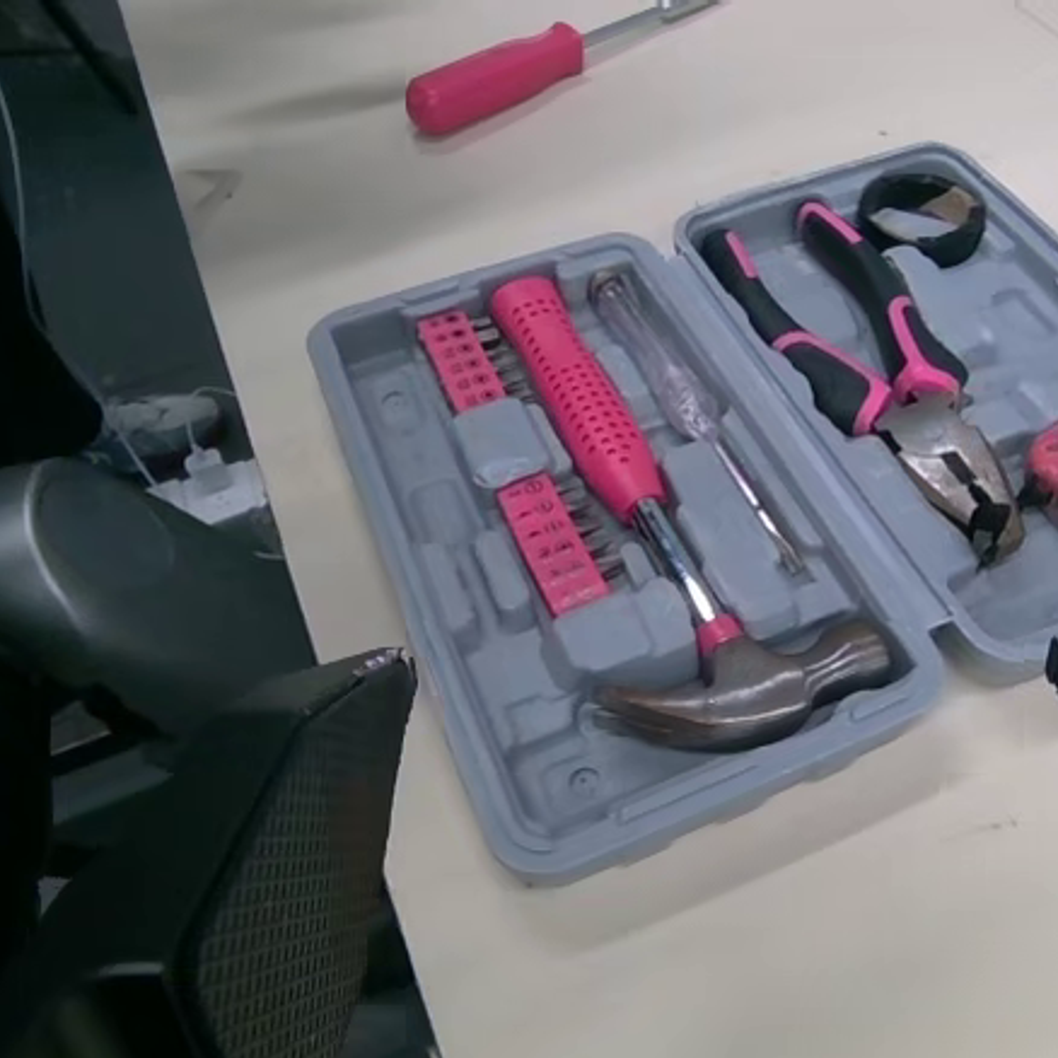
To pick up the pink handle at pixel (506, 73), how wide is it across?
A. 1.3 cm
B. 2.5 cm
B. 2.5 cm
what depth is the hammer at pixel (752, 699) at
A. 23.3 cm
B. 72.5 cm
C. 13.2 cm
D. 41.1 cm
A. 23.3 cm
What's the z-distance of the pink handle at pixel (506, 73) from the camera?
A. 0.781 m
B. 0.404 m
B. 0.404 m
